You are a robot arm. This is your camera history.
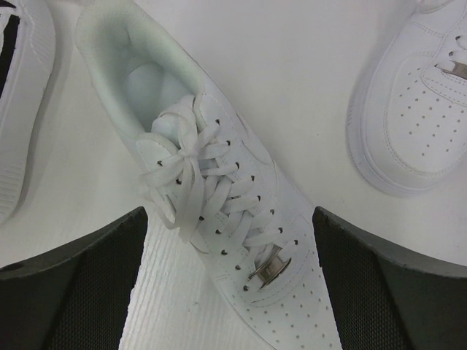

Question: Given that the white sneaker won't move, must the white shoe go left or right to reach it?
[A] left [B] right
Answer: B

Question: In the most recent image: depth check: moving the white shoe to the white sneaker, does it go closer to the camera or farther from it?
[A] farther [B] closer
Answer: B

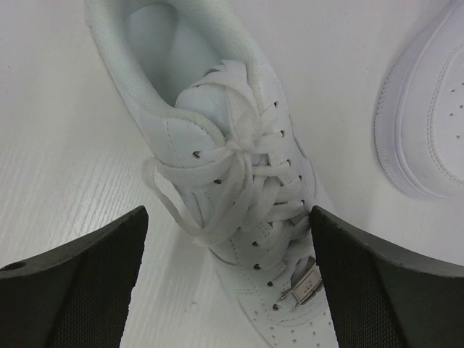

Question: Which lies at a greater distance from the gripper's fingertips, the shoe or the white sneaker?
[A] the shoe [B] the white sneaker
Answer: B

